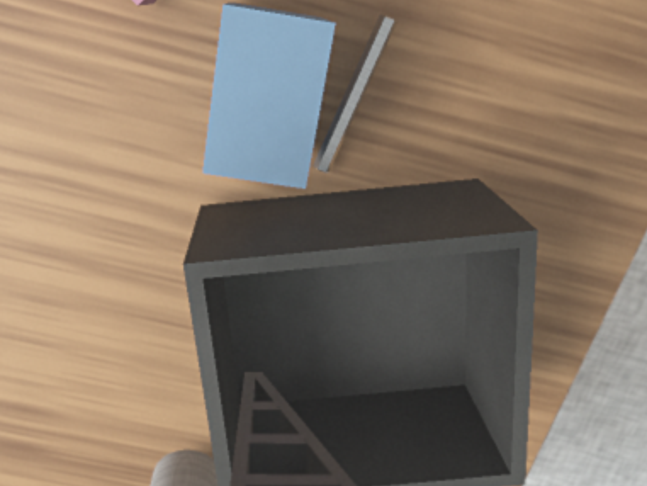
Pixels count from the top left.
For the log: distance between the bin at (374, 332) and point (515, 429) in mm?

approx. 70 mm

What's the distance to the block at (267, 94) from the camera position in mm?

approx. 196 mm

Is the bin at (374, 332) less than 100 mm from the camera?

no

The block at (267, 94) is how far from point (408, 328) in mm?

approx. 128 mm

